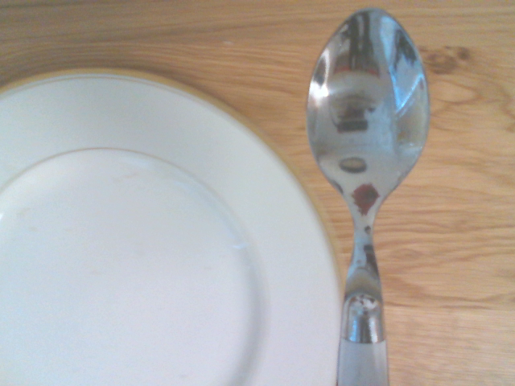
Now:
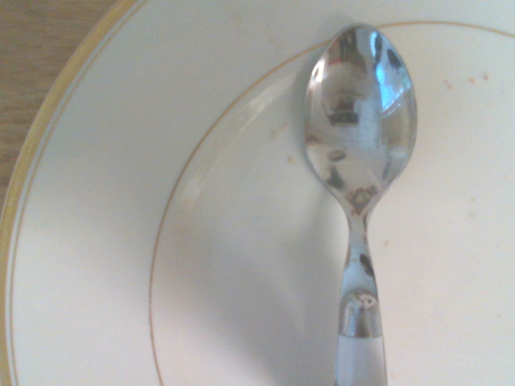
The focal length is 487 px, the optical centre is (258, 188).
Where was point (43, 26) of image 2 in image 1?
out of view
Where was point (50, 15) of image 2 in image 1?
out of view
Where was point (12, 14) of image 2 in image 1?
out of view
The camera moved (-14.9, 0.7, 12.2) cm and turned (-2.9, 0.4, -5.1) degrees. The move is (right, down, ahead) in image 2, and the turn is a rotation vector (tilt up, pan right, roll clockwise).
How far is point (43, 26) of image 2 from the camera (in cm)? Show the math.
Same point in image 1: out of view, so can't triangulate
Estimated depth ≈ 15.6 cm
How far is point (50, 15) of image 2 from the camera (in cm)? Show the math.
Same point in image 1: out of view, so can't triangulate
Estimated depth ≈ 15.7 cm
